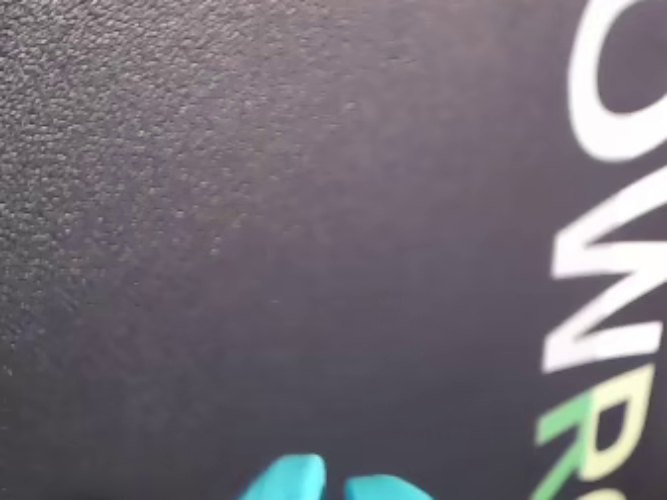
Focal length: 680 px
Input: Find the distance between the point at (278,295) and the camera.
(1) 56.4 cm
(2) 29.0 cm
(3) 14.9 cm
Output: 3
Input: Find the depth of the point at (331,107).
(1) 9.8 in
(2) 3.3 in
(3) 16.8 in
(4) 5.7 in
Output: 4
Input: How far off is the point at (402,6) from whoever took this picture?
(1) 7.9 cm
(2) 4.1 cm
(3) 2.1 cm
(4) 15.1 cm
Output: 4
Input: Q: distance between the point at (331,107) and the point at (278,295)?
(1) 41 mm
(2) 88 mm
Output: 1
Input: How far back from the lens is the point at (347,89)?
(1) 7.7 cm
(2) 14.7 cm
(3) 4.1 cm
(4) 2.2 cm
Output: 2
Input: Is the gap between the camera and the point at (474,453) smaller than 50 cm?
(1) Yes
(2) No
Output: 1
